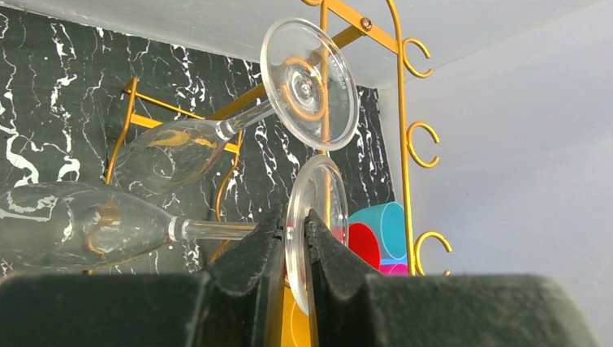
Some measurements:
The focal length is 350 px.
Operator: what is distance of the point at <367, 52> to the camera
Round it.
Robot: The point at <367, 52> lies at roughly 69 cm from the camera.
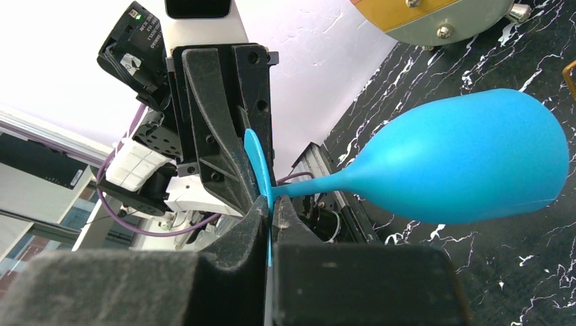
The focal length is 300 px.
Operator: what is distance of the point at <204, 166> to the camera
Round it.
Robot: The point at <204, 166> lies at roughly 21 cm from the camera.
